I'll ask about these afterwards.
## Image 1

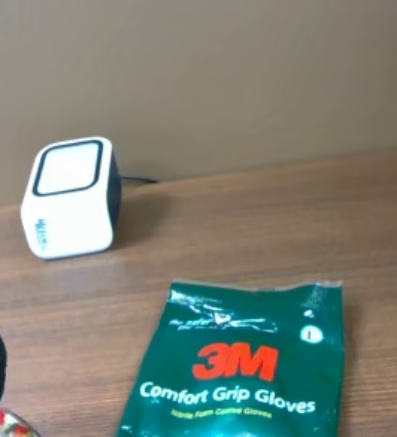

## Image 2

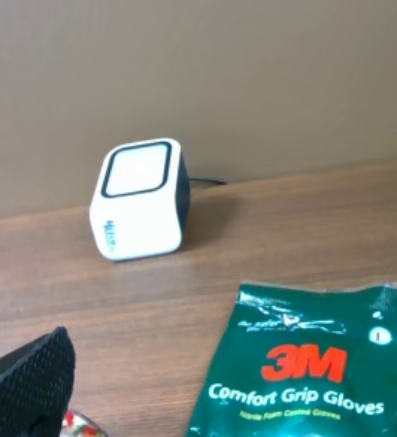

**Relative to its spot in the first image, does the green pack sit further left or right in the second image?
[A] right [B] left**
[A]

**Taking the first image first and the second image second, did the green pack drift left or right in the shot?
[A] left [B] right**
[B]

